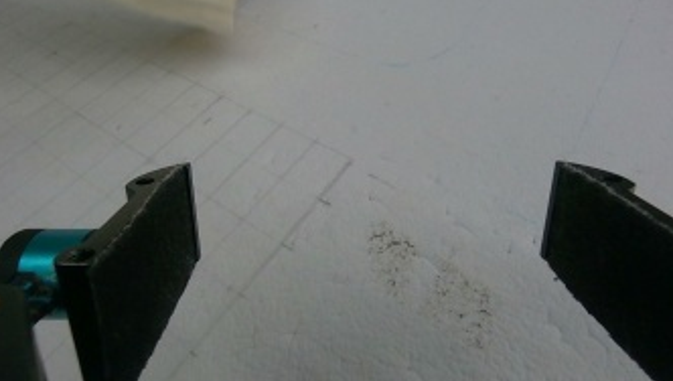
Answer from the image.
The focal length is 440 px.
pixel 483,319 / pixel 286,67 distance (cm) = 15.2
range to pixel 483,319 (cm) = 14.5
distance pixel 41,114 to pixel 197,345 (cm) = 15.6
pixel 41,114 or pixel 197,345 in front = pixel 197,345
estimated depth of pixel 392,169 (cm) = 18.3
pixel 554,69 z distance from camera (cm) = 21.2
